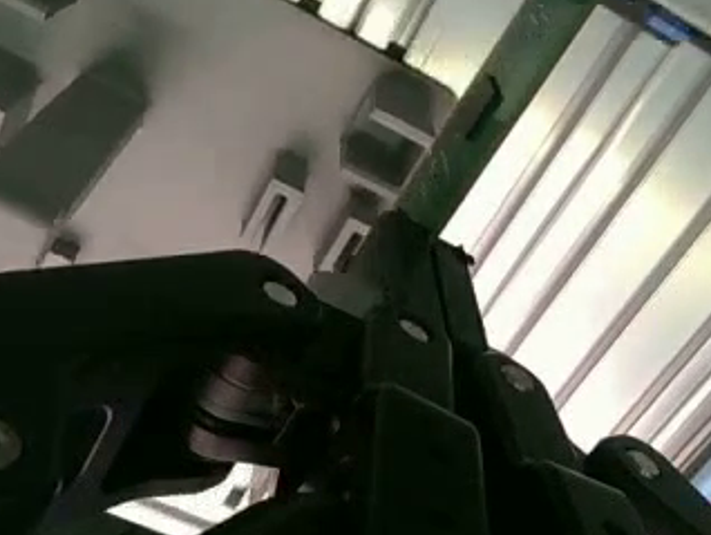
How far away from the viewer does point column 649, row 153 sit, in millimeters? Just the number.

389

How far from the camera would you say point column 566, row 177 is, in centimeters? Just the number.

39.5

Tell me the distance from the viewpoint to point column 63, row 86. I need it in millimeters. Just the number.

374

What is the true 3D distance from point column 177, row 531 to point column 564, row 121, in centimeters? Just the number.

31.1

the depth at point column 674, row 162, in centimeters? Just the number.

39.1

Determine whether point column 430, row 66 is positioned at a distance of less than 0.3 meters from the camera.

No

